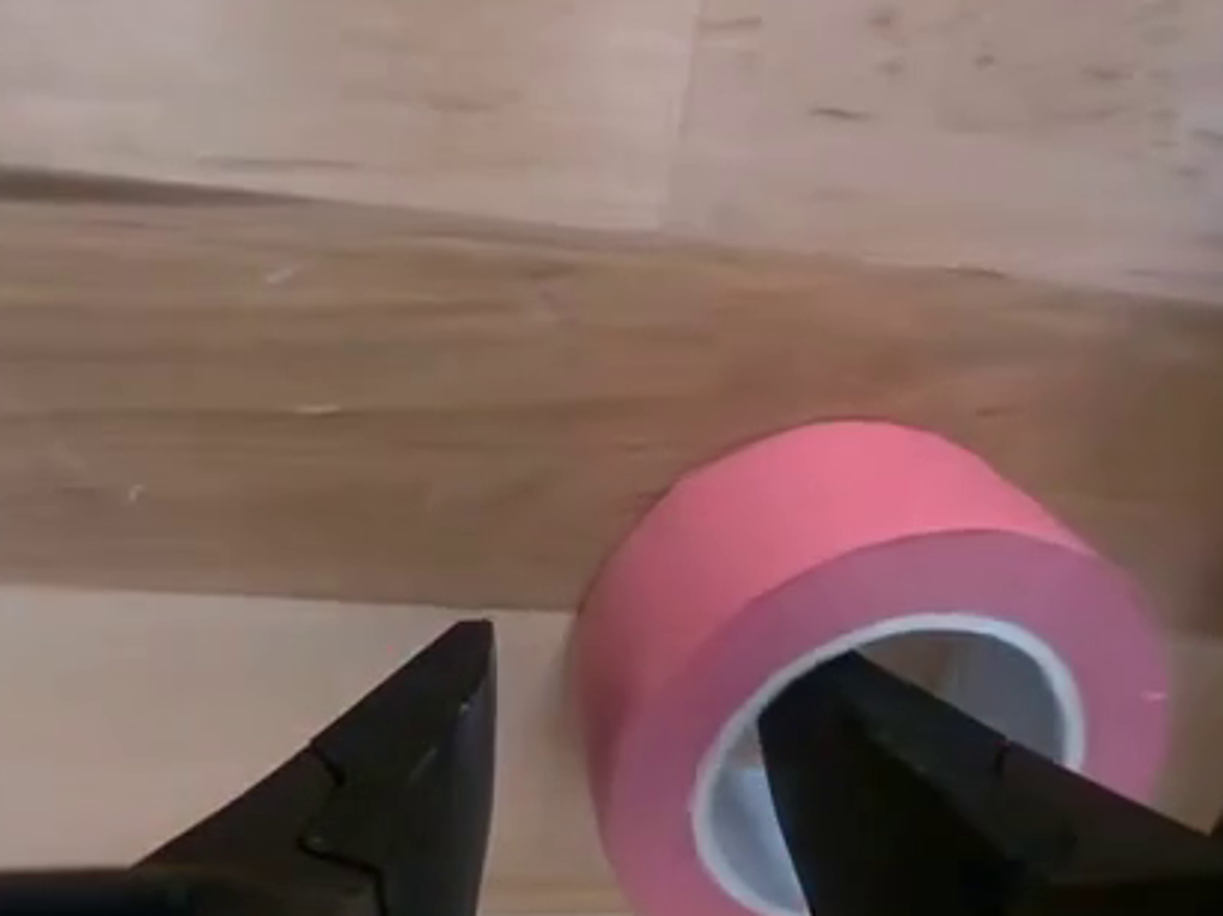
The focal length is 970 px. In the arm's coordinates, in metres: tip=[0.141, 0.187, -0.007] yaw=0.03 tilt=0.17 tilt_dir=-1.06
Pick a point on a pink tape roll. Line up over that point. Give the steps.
Pink tape roll: at (849, 536)
Where the gripper would land: (638, 661)
Error right in the picture ~ 0.021 m
Error up in the picture ~ 0.017 m
Picture right, in the arm's axes = (cos(yaw), sin(yaw)) = (cos(0.03), sin(0.03)) = (1.000, 0.030)
Picture up, in the arm's axes = (-sin(yaw), cos(yaw)) = (-0.030, 1.000)
Move = error right * picture right + error up * picture up = 0.021 * (1.000, 0.030) + 0.017 * (-0.030, 1.000) = (0.020, 0.018) m
Target = tip + move = (0.141, 0.187) + (0.020, 0.018) = (0.161, 0.205) m
Distance to move = sqrt(0.020**2 + 0.018**2) = 0.027 m
Lined up before moving (within 0.02 m)? 0.027 >= 0.02, so no
